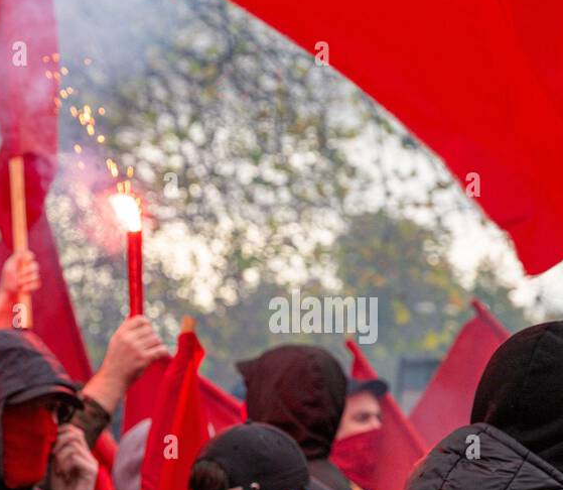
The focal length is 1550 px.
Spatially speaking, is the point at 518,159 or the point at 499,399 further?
the point at 518,159

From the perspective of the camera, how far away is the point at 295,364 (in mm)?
5005

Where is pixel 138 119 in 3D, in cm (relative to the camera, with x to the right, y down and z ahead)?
(-139, -122, 1532)

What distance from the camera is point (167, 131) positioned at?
1516 centimetres

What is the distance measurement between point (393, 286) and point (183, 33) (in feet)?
15.5

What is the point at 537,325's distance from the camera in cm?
262

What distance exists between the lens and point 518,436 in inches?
101

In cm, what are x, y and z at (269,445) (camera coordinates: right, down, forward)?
(-3, 48, 368)

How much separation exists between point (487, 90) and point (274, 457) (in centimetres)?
99

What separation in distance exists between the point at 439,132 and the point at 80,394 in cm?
133

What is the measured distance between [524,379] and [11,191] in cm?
302

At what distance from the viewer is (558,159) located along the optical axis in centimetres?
346

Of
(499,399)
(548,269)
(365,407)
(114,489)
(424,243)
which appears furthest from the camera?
(424,243)

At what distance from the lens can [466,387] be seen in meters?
7.17

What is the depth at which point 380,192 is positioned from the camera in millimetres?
15487

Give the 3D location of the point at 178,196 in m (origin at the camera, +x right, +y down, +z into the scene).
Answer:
(-0.99, -0.47, 15.05)

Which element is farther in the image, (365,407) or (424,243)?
(424,243)

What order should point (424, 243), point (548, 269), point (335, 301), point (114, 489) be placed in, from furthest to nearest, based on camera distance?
point (424, 243)
point (335, 301)
point (114, 489)
point (548, 269)

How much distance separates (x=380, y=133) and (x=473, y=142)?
11.6 meters

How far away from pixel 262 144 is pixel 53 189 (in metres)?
2.07

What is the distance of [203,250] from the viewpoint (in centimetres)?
1575

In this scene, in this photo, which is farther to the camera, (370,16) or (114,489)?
(114,489)

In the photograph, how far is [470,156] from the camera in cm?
355
